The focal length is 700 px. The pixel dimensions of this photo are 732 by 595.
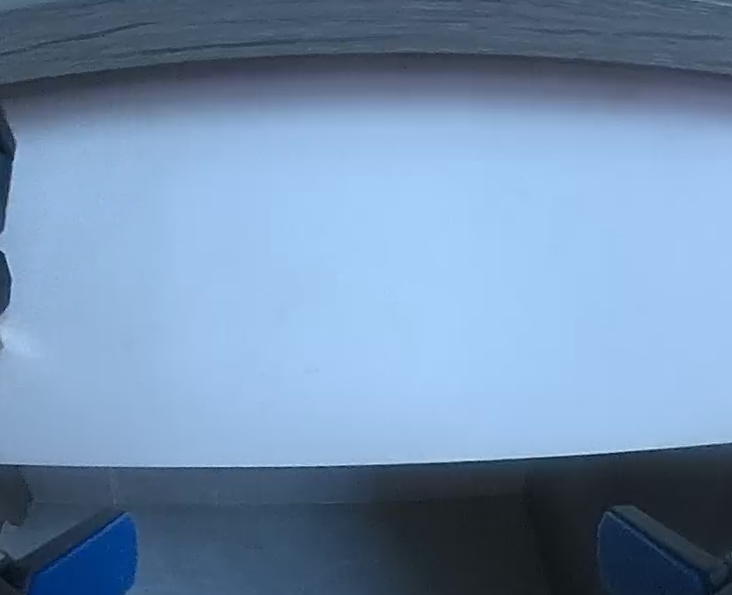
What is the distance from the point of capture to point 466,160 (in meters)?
0.153

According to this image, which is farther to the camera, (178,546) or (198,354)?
(178,546)

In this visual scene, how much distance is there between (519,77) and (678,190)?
0.050 meters

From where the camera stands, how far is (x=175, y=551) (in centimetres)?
81.5

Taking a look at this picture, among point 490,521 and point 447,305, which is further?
point 490,521

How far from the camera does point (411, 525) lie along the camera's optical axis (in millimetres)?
862

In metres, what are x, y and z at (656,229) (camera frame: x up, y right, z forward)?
(0.017, 0.072, 0.163)

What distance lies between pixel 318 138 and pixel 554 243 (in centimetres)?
6.1

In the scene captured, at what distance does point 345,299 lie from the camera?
170 millimetres

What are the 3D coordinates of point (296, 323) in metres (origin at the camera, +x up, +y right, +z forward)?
(-0.006, -0.017, 0.173)

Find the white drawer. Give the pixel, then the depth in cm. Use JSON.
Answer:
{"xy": [428, 277], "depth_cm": 16.7}

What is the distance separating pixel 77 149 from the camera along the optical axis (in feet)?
0.483

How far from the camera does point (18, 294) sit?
0.165 m

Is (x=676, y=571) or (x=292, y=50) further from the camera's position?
(x=292, y=50)

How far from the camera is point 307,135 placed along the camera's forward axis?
14.9cm

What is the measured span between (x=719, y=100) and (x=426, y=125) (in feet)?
0.230

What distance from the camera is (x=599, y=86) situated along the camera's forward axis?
0.144 metres

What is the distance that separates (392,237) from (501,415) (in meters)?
0.063
